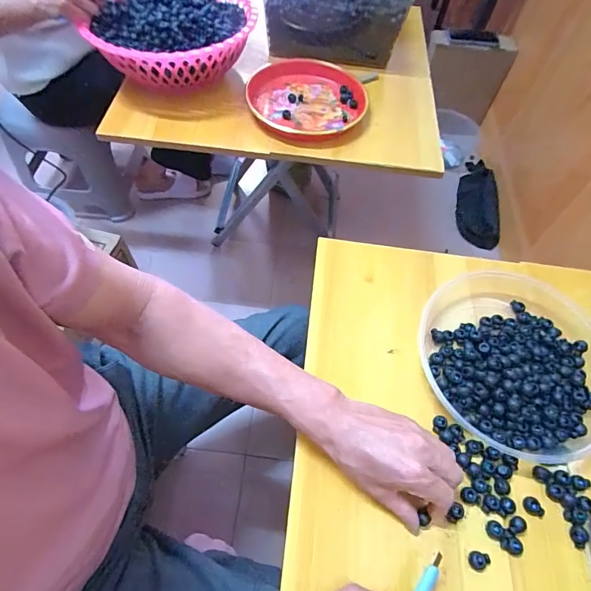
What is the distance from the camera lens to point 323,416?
37.0 centimetres

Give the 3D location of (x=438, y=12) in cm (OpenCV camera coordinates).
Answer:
(62.7, -124.1, 171.0)

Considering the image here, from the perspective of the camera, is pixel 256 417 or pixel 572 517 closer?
pixel 572 517

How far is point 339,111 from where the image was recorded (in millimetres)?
723

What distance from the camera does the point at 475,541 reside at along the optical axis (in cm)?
38.8

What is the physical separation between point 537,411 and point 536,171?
3.721 feet

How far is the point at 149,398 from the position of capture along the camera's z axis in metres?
0.543

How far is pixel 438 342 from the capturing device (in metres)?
0.488

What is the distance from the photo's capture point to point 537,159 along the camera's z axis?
1.269m

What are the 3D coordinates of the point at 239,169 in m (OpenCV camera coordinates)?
(-0.178, -0.396, 1.231)

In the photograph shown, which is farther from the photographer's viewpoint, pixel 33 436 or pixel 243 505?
pixel 243 505

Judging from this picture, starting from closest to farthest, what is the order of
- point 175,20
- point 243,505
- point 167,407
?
point 167,407
point 175,20
point 243,505

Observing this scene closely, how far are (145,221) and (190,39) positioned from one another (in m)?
0.693

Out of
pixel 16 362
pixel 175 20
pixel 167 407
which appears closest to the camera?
pixel 16 362

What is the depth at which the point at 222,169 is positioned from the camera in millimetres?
1277

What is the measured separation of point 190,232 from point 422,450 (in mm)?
1086

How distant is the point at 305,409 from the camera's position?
1.218 ft

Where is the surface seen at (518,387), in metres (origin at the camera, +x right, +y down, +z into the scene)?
(0.252, 0.104, 0.440)

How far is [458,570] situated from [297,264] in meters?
0.916

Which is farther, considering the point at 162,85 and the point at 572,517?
the point at 162,85

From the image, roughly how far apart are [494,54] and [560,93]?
1.041 feet

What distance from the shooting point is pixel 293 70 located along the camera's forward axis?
768mm

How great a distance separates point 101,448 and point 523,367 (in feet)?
1.527
